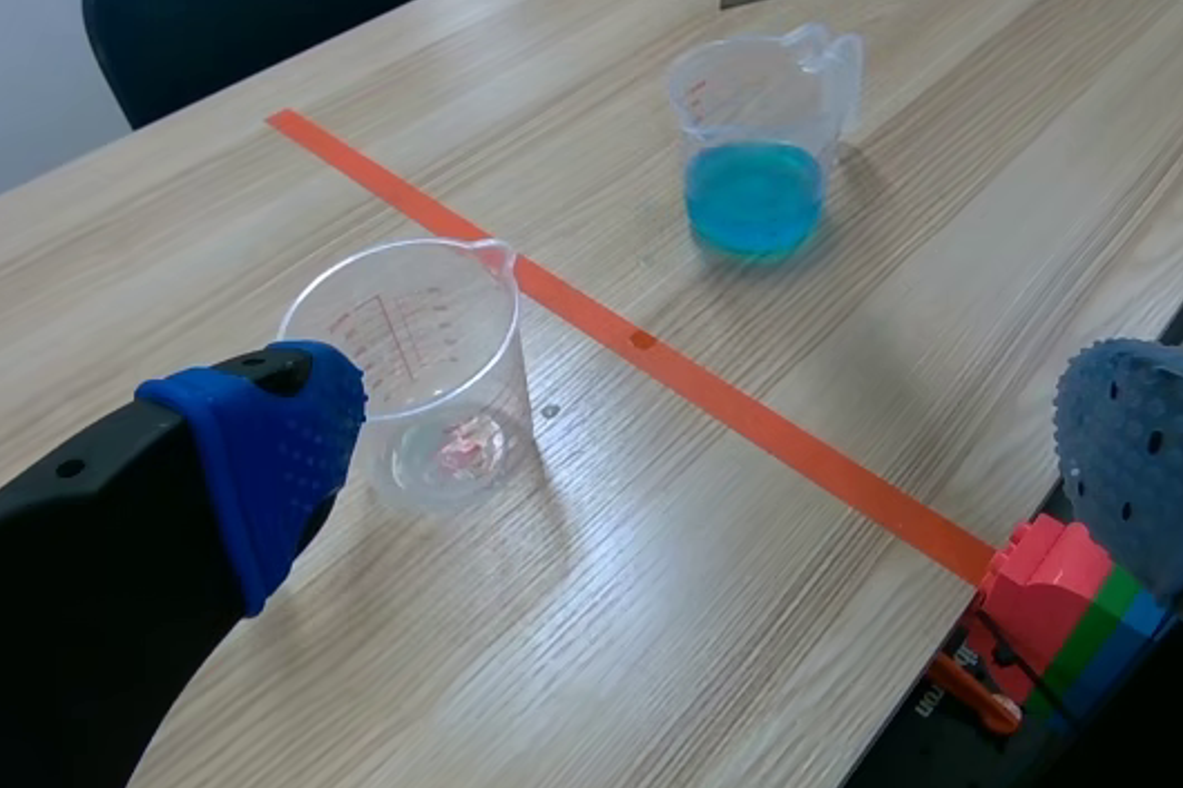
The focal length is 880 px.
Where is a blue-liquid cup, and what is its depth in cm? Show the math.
Pixel: (764, 103)
Opposite edges: (761, 36), (791, 250)
Size in the image = sqrt((791 - 761)^2 + (250 - 36)^2) = 216 px
Actual size ≈ 11.4 cm
Depth = focal length * actual size / size in the image = 880 * 11.4 / 216 = 46.4 cm
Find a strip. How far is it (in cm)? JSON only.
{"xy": [829, 469], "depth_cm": 37.5}
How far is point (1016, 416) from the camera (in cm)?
38.8
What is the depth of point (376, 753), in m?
0.306
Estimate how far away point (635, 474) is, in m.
0.380
